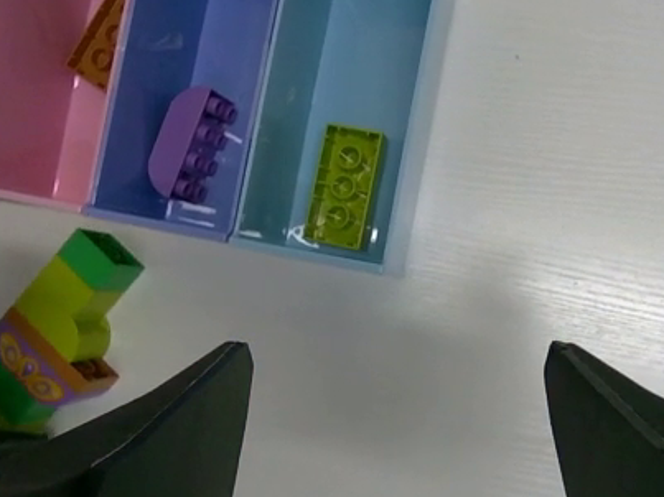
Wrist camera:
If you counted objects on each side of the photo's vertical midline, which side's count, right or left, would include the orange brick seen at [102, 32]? left
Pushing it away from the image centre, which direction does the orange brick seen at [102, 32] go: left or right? left
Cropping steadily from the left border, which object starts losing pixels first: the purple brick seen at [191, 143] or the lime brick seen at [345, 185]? the purple brick
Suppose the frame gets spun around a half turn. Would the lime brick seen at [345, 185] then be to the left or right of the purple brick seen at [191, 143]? left
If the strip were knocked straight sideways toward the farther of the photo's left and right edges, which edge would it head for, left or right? right
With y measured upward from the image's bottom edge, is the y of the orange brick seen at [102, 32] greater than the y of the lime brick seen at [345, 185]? yes
